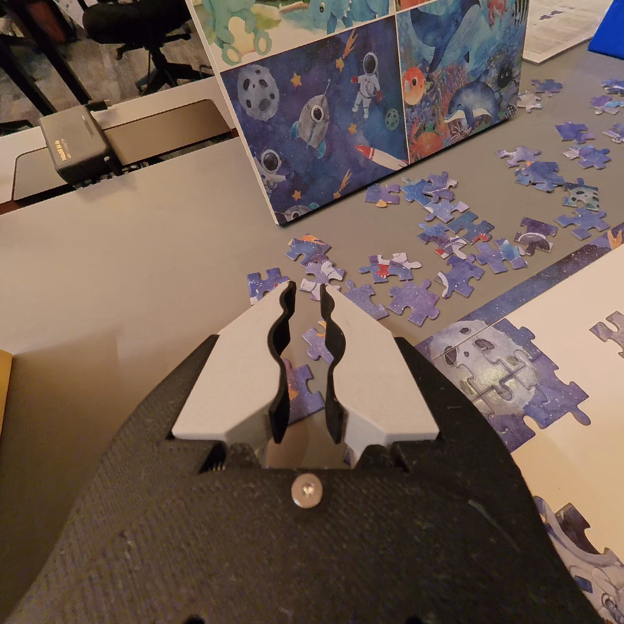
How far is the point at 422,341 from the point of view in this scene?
184mm

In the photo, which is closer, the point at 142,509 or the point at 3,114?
the point at 142,509

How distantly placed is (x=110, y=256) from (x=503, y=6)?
0.42 metres

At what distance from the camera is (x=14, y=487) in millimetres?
158

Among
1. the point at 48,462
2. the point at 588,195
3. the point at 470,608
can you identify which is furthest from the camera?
the point at 588,195

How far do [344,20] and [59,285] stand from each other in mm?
314

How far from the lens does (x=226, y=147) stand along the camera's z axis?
31.2cm

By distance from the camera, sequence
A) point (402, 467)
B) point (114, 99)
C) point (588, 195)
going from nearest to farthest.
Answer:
point (402, 467) → point (588, 195) → point (114, 99)

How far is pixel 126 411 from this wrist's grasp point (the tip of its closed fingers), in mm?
150

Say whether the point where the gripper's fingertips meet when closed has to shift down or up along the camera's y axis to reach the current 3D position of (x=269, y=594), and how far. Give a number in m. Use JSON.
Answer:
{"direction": "down", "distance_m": 0.056}

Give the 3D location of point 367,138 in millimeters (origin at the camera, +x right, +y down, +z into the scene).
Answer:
(51, -158, 239)

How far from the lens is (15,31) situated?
2458 millimetres

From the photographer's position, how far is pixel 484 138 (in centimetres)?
28.6

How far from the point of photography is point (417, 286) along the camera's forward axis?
0.671 ft

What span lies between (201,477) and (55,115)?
490 mm

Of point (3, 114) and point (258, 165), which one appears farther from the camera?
point (3, 114)

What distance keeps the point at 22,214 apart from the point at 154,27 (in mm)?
1816

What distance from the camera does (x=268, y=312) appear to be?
0.11 m

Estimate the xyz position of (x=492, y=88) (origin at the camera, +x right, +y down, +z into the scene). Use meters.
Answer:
(0.186, -0.229, 0.269)

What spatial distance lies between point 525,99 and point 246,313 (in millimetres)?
432

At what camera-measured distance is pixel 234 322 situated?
103mm

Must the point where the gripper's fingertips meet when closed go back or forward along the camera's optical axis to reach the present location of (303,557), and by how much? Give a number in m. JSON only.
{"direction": "back", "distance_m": 0.111}

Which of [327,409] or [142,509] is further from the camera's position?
[327,409]

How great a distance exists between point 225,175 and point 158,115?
0.18 m

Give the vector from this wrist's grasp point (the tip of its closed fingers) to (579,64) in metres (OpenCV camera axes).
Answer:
(0.351, -0.309, 0.190)

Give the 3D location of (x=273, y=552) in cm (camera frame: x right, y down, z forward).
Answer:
(-0.6, 3.9, 4.3)

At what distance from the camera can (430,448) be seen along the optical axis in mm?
62
